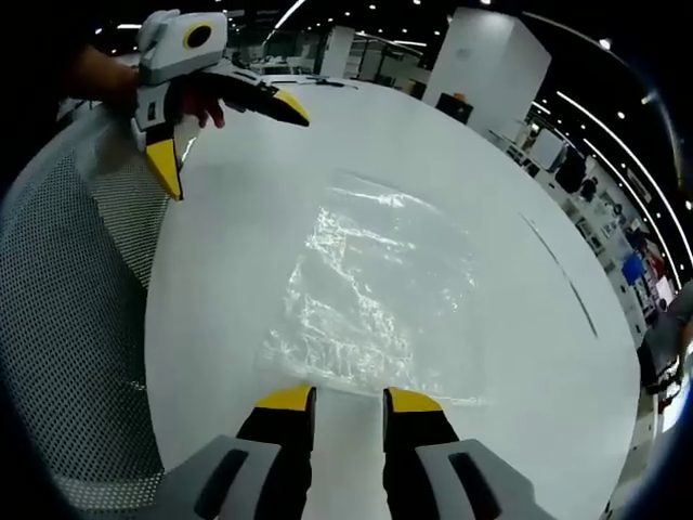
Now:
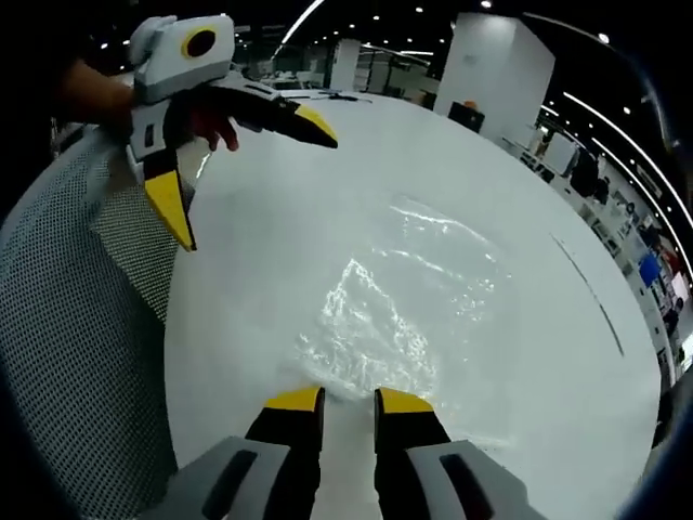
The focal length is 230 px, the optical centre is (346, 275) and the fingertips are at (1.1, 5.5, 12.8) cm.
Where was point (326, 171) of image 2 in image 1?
[303, 150]
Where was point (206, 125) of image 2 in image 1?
[197, 104]
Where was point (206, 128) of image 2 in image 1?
[197, 107]
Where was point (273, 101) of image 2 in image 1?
[256, 86]
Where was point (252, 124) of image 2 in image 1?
[238, 104]
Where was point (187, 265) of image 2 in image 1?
[173, 224]
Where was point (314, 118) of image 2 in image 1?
[290, 101]
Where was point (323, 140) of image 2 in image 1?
[296, 120]
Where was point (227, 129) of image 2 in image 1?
[216, 109]
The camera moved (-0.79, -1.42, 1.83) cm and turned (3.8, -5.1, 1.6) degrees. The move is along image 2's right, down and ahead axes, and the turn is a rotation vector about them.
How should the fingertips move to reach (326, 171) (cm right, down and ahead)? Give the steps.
Match in image 1: (303, 150)
Lens distortion: too large to triangulate
Depth by eye: about 29.3 cm
Right of the camera: about -2.7 cm
Down from the camera: about -14.4 cm
Offset = (right, down, depth) - fingertips = (-2.7, -14.4, 29.3) - (1.1, 5.5, 12.8) = (-3.8, -19.9, 16.5) cm
Would closing now pinch that exact spot? no
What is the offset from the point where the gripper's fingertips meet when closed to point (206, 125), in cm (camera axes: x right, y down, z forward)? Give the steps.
Match in image 1: (197, 104)
Lens distortion: too large to triangulate
Depth by eye: about 15.7 cm
Right of the camera: about -13.7 cm
Down from the camera: about -14.8 cm
Offset = (right, down, depth) - fingertips = (-13.7, -14.8, 15.7) - (1.1, 5.5, 12.8) = (-14.8, -20.3, 2.9) cm
Would closing now pinch that exact spot? no
